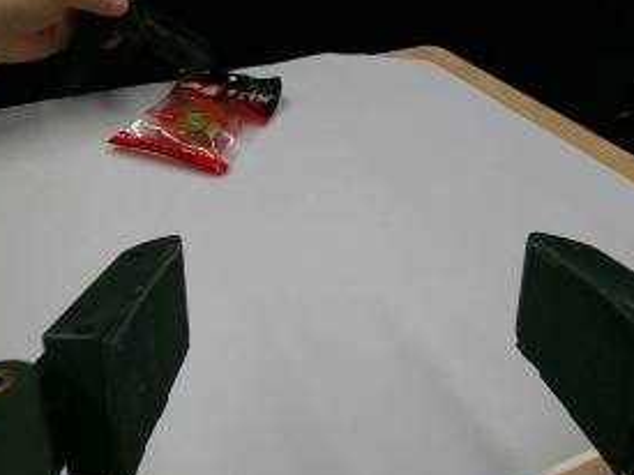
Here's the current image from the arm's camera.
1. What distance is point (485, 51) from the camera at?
Point (485, 51) lies at roughly 151.1 centimetres from the camera.
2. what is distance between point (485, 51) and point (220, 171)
Between point (485, 51) and point (220, 171), the distance is 134.8 centimetres.
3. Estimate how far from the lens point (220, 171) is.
Point (220, 171) has a depth from the camera of 41.1 centimetres.
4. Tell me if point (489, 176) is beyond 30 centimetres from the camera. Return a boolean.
True
